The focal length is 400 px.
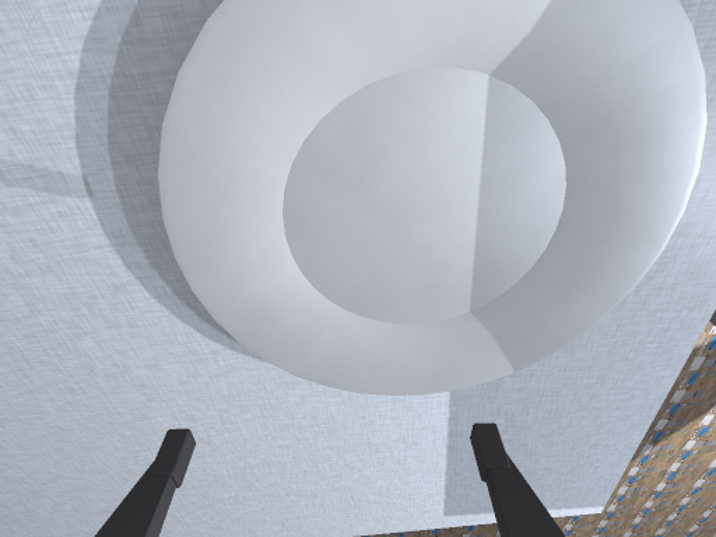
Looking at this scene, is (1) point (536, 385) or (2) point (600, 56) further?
(1) point (536, 385)

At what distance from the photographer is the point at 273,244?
20.6cm

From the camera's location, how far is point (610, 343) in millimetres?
271

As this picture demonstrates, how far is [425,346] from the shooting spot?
251 mm

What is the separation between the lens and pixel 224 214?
18.8 cm

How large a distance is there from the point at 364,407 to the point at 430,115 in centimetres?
21.5

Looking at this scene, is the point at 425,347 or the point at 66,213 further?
the point at 425,347

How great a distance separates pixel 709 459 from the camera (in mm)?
1737

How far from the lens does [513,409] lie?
0.309 metres

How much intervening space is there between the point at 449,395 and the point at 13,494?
1.280ft

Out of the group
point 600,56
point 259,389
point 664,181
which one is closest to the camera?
point 600,56

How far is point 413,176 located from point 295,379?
0.543ft

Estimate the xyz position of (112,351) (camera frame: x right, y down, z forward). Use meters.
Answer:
(-0.157, 0.053, 0.254)

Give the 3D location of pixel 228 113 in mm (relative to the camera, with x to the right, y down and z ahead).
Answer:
(-53, -63, 161)

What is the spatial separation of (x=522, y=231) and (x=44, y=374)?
1.028 feet

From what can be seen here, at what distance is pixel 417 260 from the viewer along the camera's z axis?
219 millimetres

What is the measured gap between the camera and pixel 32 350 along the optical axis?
0.250 meters
